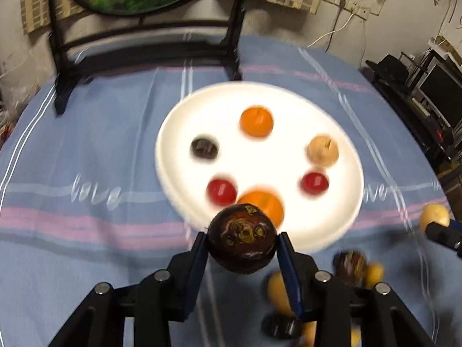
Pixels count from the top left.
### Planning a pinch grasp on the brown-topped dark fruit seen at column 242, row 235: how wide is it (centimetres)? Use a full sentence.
A grasp on the brown-topped dark fruit seen at column 242, row 235 requires a jaw opening of about 4.1 centimetres.

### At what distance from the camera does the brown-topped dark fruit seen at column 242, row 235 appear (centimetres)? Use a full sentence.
Measured from the camera, the brown-topped dark fruit seen at column 242, row 235 is 11.0 centimetres away.

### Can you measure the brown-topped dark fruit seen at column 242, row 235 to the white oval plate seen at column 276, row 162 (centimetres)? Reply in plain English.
Straight-line distance, the brown-topped dark fruit seen at column 242, row 235 to the white oval plate seen at column 276, row 162: 16.5 centimetres.

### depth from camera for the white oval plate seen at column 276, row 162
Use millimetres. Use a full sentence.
Relative to the camera, the white oval plate seen at column 276, row 162 sits at a depth of 260 millimetres.

